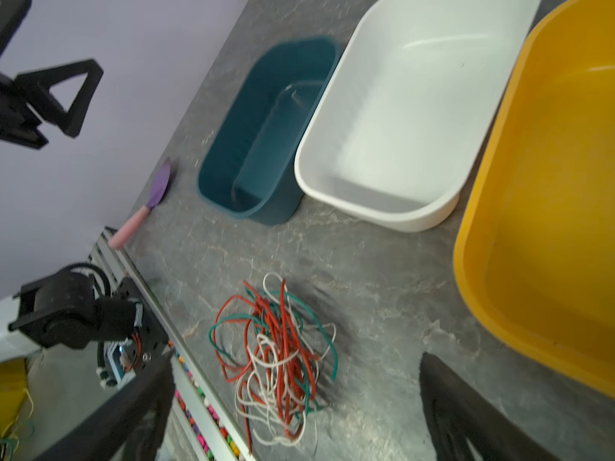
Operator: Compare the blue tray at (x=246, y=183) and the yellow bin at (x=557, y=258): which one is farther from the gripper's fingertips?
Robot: blue tray
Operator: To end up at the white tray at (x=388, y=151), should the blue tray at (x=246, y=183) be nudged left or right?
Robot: right
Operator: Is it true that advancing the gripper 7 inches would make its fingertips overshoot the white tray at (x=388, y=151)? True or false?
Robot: false
